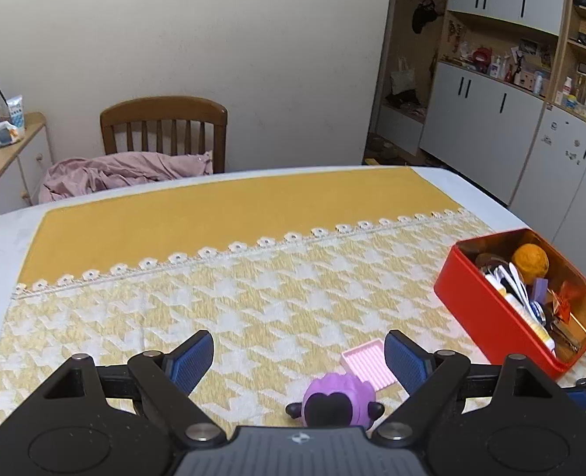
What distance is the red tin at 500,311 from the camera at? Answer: About 25.6 centimeters.
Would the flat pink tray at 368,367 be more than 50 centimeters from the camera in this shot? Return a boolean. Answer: False
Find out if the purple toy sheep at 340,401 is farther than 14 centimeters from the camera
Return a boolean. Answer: True
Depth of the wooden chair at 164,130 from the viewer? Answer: About 99.9 centimeters.
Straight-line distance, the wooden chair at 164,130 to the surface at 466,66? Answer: About 236.5 centimeters.
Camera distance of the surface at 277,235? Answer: About 40.6 centimeters.
